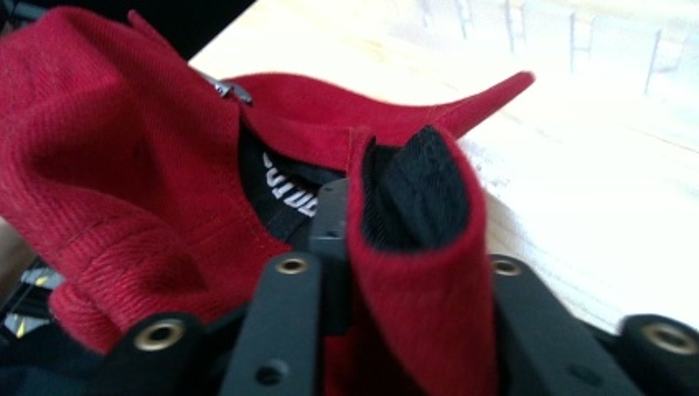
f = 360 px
Input: Find the distance between pixel (431, 291) and the camera. Report lengths in m.
Output: Approximately 0.061 meters.
Input: Find the distance between pixel (70, 236) and the camera. Report lengths in m.
Output: Approximately 0.091 meters.
Input: Find the distance between pixel (345, 215) and the camera. Report lengths in m.
Output: Approximately 0.093 meters.
Input: Find the distance between pixel (178, 274) and the camera. Report lengths in m.
Output: Approximately 0.101 meters.
Input: Find the distance between pixel (594, 202) and the camera. Report lengths in m.
Output: Approximately 0.196 meters.
Input: Find the distance between pixel (648, 33) and the camera. Report lengths in m.
Output: Approximately 0.159 meters.
Input: So how far away from us is pixel (417, 273) in this picture, in m?
Output: It's roughly 0.062 meters from the lens.
Input: How far are pixel (178, 274) and pixel (594, 202) from each other, in m?
Output: About 0.207 meters apart.
